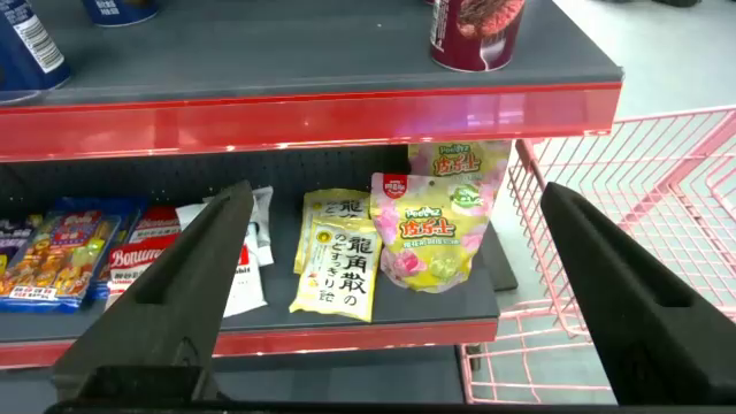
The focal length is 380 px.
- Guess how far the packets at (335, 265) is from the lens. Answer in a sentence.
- The packets at (335, 265) is at a depth of 641 millimeters.
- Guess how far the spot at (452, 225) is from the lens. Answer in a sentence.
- The spot at (452, 225) is at a depth of 540 millimeters.
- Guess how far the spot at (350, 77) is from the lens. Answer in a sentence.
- The spot at (350, 77) is at a depth of 278 millimeters.
